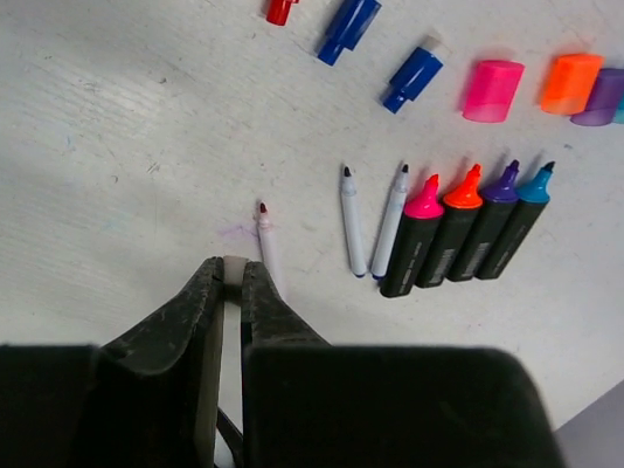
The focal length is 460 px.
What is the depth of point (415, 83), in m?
0.23
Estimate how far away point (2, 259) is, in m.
0.24
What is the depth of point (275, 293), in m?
0.11
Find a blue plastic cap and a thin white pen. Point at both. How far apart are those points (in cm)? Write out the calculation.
Blue plastic cap: pixel (355, 14), depth ≈ 20.2 cm
Thin white pen: pixel (394, 210), depth ≈ 28.4 cm
Gap in the image plane ≈ 9.5 cm
Depth gap = 28.4 - 20.2 = 8.2 cm
Distance = sqrt(gap in the image plane^2 + depth gap^2) = sqrt(9.5^2 + 8.2^2) = 12.5 cm
